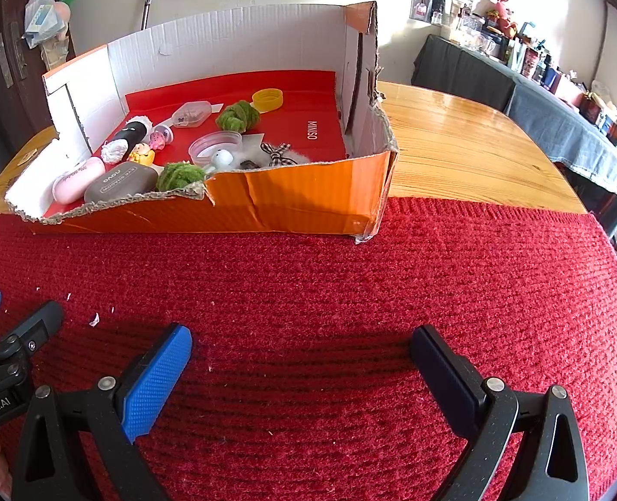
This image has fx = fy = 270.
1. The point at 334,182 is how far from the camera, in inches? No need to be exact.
approximately 4 in
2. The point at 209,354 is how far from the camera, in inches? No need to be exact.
approximately 4 in
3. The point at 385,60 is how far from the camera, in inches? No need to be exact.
approximately 38 in
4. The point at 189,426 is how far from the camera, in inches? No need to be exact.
approximately 3 in
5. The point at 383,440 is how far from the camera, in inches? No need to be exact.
approximately 3 in
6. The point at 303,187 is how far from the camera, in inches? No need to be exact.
approximately 4 in
